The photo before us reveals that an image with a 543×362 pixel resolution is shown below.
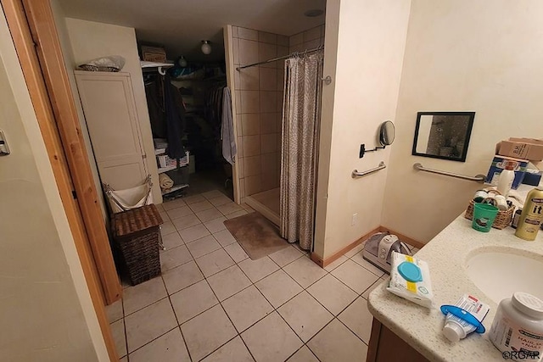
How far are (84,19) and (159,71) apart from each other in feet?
2.56

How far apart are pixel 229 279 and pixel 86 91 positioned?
7.65 ft

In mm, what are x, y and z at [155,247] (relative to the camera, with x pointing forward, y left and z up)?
(1778, 945, -547)

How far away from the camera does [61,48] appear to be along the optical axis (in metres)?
1.46

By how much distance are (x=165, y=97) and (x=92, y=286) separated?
260 cm

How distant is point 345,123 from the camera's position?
64.9 inches

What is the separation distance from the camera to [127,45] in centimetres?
248

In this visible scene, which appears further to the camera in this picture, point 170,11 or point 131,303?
point 170,11

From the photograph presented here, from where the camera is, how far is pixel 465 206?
179 cm

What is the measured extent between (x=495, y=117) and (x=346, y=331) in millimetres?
1804

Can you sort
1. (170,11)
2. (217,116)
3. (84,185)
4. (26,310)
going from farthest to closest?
(217,116) → (170,11) → (84,185) → (26,310)

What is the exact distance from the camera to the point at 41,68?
1.13 m

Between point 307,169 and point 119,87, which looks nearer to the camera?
point 307,169

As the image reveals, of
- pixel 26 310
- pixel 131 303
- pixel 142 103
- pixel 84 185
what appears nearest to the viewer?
pixel 26 310

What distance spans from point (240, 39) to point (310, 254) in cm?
259

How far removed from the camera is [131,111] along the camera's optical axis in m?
2.51

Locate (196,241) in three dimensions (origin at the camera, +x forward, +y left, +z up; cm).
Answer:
(233, 80, -64)

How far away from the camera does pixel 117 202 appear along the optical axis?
204cm

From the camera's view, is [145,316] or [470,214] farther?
[145,316]

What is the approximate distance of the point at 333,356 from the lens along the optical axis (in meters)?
1.25

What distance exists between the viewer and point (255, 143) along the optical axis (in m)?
3.14

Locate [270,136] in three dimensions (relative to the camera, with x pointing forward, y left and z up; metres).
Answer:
(3.27, 0.02, 0.67)

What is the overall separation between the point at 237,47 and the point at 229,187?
6.87 ft
